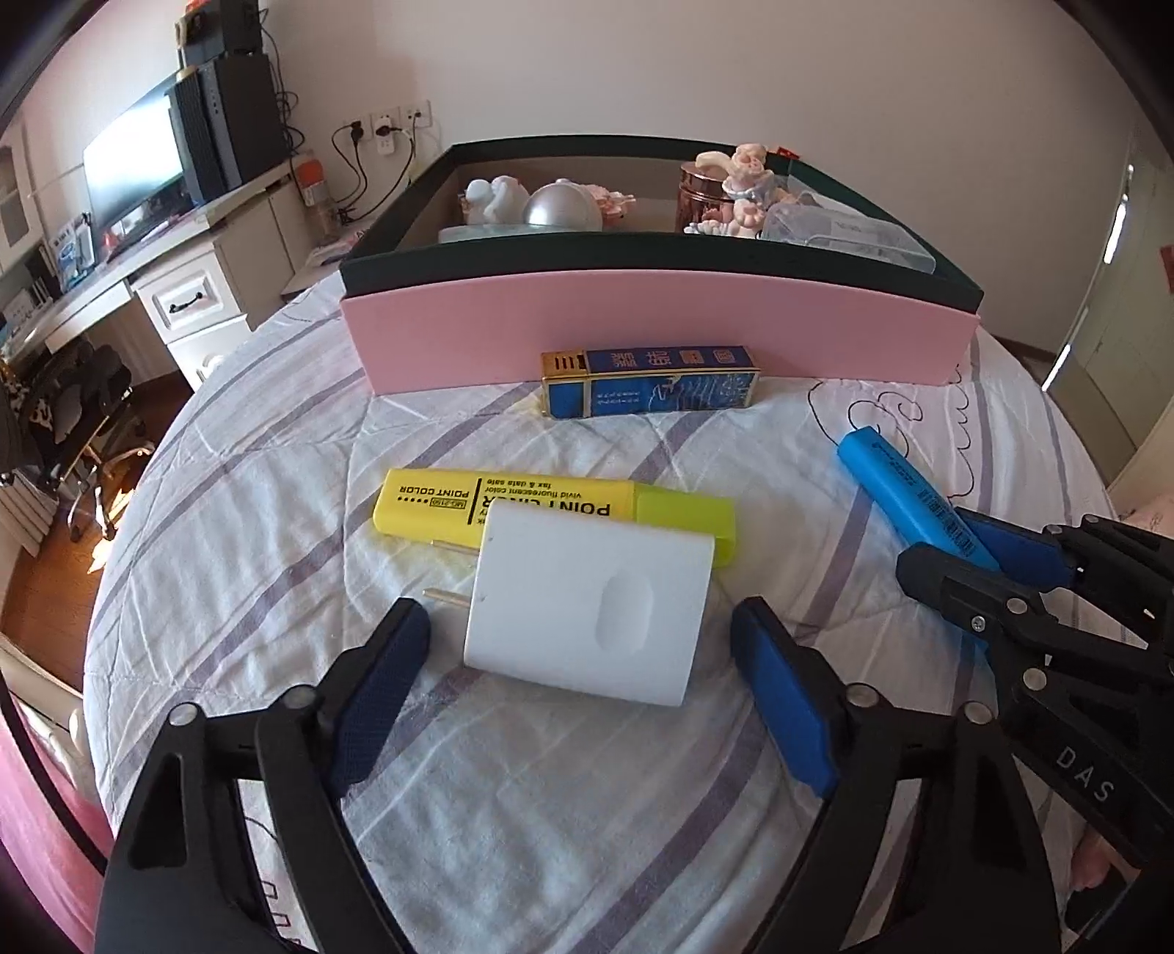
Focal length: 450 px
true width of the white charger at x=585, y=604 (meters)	0.048
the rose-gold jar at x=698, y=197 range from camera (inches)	8.2
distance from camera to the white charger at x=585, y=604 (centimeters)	9.1
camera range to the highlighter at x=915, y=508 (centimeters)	11.6
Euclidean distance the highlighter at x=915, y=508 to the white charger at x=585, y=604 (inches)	4.4
